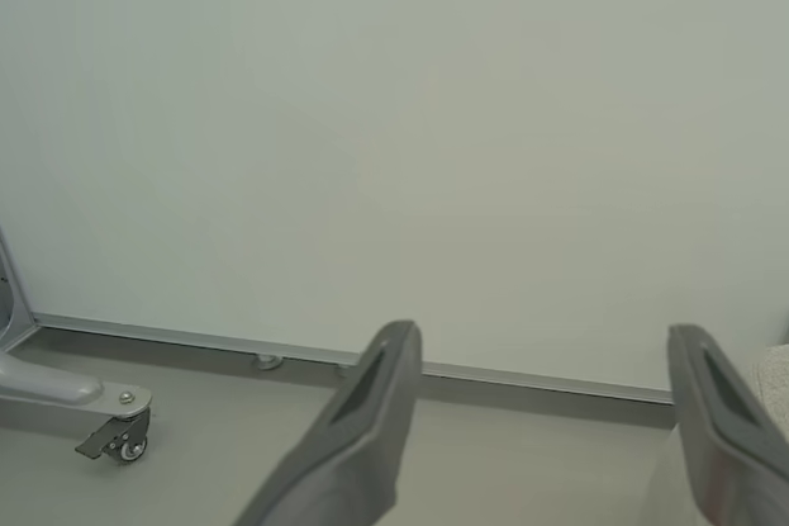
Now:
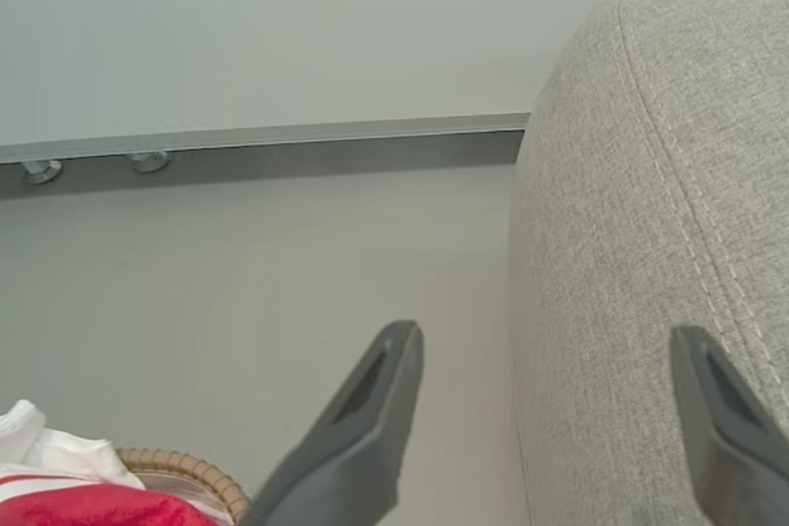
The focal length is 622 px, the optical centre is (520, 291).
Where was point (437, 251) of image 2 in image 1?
[563, 494]
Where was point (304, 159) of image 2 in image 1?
[465, 391]
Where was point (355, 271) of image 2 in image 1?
[494, 497]
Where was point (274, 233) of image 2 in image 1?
[433, 450]
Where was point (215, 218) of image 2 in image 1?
hidden
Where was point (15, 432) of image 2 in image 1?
out of view
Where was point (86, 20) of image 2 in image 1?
[356, 274]
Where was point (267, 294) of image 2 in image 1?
[422, 501]
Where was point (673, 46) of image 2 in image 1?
out of view
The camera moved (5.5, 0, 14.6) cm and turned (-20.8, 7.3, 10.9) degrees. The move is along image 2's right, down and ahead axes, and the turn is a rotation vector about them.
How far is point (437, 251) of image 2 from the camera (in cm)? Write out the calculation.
In image 1: (563, 494)
Lens distortion: small
With the camera's turn undone = (563, 494) rotated by (20.8, -7.3, -10.9) degrees = (498, 258)
Shift in x = 498 - 437 = 61 px
Pixels from centre = 498 - 520 = -22 px
Depth = (focal length * move right - pixels from centre * move ahead) / shift = (622 * 5.5 - (-22) * 14.6) / 61 = (3421 - (-321.2)) / 61 = 3742.2 / 61 = 61.3 cm
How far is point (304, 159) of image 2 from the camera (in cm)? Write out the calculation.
In image 1: (465, 391)
Lens distortion: small
With the camera's turn undone = (465, 391) rotated by (20.8, -7.3, -10.9) degrees = (382, 180)
Shift in x = 382 - 304 = 78 px
Pixels from centre = 382 - 520 = -138 px
Depth = (focal length * move right - pixels from centre * move ahead) / shift = (622 * 5.5 - (-138) * 14.6) / 78 = (3421 - (-2014.8)) / 78 = 5435.8 / 78 = 69.7 cm
